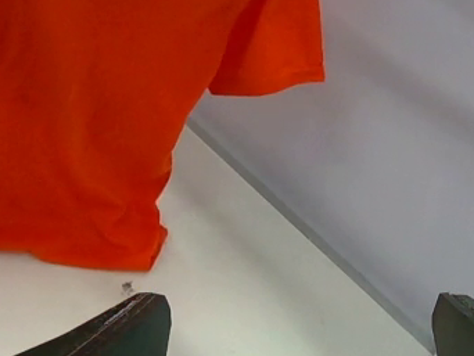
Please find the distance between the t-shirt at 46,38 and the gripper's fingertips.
The t-shirt at 46,38 is 0.410 metres away.
